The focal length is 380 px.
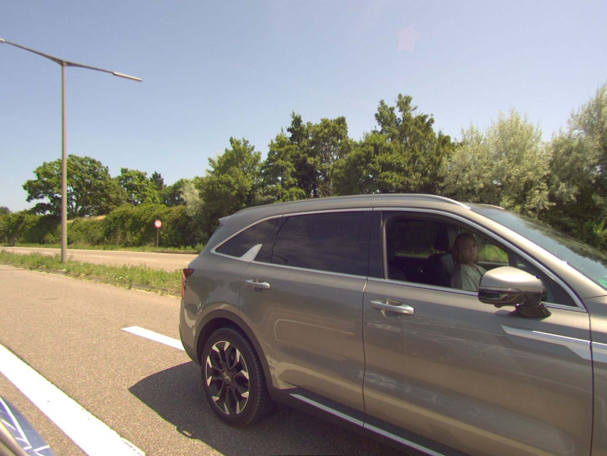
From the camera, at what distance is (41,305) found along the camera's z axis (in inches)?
331

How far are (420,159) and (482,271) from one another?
2132 cm

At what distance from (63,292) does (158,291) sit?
2.82m

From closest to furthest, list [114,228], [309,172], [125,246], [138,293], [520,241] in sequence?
[520,241]
[138,293]
[309,172]
[125,246]
[114,228]

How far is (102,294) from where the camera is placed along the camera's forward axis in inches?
385

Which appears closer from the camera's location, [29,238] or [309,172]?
[309,172]

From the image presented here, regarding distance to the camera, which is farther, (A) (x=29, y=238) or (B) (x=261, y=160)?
(A) (x=29, y=238)

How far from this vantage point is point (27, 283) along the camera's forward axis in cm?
1246

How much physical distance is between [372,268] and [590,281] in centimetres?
178

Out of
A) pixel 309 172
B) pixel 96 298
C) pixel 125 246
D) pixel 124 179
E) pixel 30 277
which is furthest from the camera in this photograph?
pixel 124 179

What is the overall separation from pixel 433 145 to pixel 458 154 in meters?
2.35

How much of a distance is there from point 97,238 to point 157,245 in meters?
12.8

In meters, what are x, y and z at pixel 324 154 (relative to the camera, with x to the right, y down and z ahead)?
(1.88, -6.40, 34.13)

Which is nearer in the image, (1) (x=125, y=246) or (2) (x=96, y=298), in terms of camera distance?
(2) (x=96, y=298)

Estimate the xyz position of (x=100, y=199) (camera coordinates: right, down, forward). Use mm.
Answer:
(-31853, -4363, 60172)

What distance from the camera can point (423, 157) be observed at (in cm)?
2431

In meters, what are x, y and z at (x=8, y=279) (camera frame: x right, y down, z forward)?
(-10.69, 1.80, 13.99)

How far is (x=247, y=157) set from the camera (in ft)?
96.2

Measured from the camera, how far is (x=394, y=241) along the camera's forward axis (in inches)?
89.4

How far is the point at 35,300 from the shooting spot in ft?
29.6

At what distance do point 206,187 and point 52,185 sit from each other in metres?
36.2

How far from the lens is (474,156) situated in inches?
821

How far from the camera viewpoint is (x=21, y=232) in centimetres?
6688
